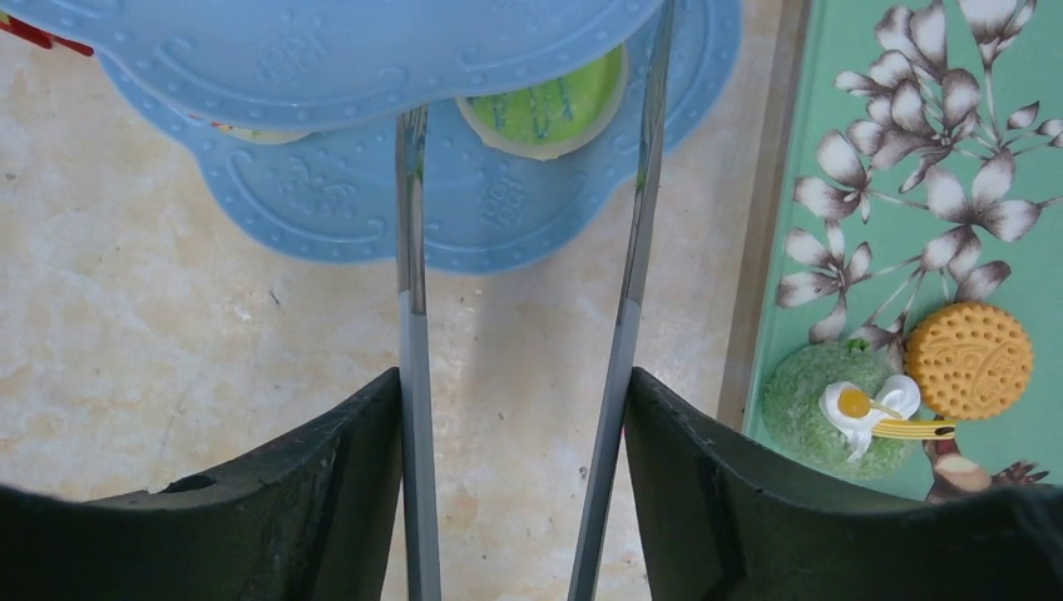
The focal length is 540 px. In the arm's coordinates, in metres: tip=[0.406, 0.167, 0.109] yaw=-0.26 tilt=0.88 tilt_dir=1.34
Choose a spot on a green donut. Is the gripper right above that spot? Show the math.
Green donut: at (544, 107)
Spot straight below the gripper: (527, 353)
Error right in the image ≈ 0.007 m
Error up in the image ≈ 0.095 m
Image right, in the arm's axes = (cos(yaw), sin(yaw)) = (cos(-0.26), sin(-0.26)) = (0.966, -0.257)
Image up, in the arm's axes = (-sin(yaw), cos(yaw)) = (0.257, 0.966)
Move = error right × image right + error up × image up = 0.007 × (0.966, -0.257) + 0.095 × (0.257, 0.966) = (0.031, 0.090) m
Target = tip + move = (0.406, 0.167) + (0.031, 0.090) = (0.437, 0.257) m
Length of the move = √(0.031² + 0.090²) = 0.095 m
Lined up (within 0.02 m)? 0.095 ≥ 0.02, so no
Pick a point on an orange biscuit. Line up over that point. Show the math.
Orange biscuit: at (968, 361)
Spot straight below the gripper: (527, 353)
Error right in the image ≈ 0.179 m
Error up in the image ≈ -0.001 m
Image right, in the arm's axes = (cos(yaw), sin(yaw)) = (cos(-0.26), sin(-0.26)) = (0.966, -0.257)
Image up, in the arm's axes = (-sin(yaw), cos(yaw)) = (0.257, 0.966)
Move = error right × image right + error up × image up = 0.179 × (0.966, -0.257) + (-0.001) × (0.257, 0.966) = (0.173, -0.047) m
Target = tip + move = (0.406, 0.167) + (0.173, -0.047) = (0.579, 0.120) m
Length of the move = √(0.173² + (-0.047)²) = 0.179 m
Lined up before moving (within 0.02 m)? 0.179 ≥ 0.02, so no
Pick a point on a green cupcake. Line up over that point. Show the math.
Green cupcake: at (827, 395)
Spot straight below the gripper: (527, 353)
Error right in the image ≈ 0.112 m
Error up in the image ≈ -0.012 m
Image right, in the arm's axes = (cos(yaw), sin(yaw)) = (cos(-0.26), sin(-0.26)) = (0.966, -0.257)
Image up, in the arm's axes = (-sin(yaw), cos(yaw)) = (0.257, 0.966)
Move = error right × image right + error up × image up = 0.112 × (0.966, -0.257) + (-0.012) × (0.257, 0.966) = (0.105, -0.040) m
Target = tip + move = (0.406, 0.167) + (0.105, -0.040) = (0.511, 0.127) m
Length of the move = √(0.105² + (-0.040)²) = 0.112 m
Lined up before moving (within 0.02 m)? 0.112 ≥ 0.02, so no
